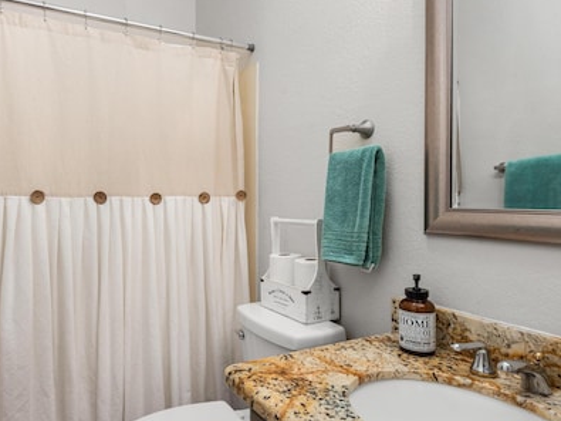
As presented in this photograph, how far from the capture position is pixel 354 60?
1.30 meters

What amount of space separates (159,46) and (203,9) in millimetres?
739

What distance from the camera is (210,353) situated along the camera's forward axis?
1721 mm

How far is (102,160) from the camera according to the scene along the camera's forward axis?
1.46 metres

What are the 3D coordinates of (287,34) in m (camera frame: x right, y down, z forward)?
(0.02, -0.69, 1.58)

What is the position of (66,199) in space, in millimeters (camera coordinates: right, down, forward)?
(-793, -39, 1372)

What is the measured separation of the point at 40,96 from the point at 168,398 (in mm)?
1284

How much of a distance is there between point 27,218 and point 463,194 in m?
1.34

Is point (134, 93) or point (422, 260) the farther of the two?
point (134, 93)

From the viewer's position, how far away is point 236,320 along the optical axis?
5.77ft

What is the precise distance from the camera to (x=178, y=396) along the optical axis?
5.26 ft

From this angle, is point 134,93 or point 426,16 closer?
point 426,16

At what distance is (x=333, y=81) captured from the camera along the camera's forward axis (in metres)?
1.38

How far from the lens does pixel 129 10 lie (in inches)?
80.1

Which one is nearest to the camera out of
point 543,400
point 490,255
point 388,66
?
point 543,400

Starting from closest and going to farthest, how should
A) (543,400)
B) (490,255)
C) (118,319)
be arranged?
1. (543,400)
2. (490,255)
3. (118,319)

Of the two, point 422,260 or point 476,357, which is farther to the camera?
point 422,260

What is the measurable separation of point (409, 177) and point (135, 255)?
40.4 inches

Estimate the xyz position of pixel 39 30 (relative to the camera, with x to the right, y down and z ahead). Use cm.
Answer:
(-88, -66, 133)

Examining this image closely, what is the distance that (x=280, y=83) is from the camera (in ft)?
5.36

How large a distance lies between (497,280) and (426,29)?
64 centimetres

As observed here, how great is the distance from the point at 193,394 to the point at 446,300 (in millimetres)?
1122

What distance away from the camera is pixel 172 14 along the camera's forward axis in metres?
2.19
